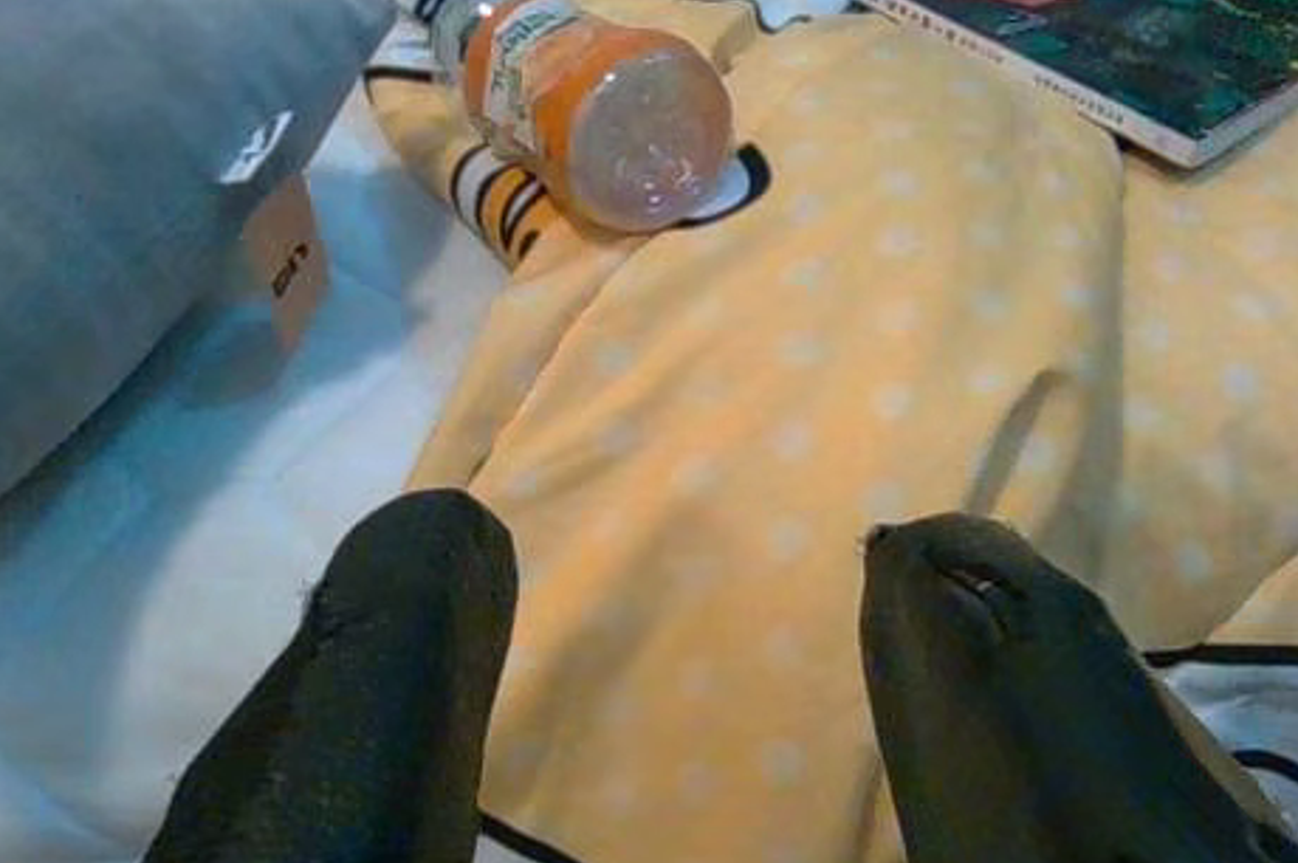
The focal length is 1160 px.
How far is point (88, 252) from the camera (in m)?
0.317
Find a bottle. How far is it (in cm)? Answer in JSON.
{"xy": [616, 111], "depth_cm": 33.1}
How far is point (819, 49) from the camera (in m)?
0.402
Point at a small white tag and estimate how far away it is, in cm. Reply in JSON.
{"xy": [258, 148], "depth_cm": 35.1}
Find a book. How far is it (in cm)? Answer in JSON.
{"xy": [1186, 26], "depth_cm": 41.9}
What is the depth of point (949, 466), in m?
0.286
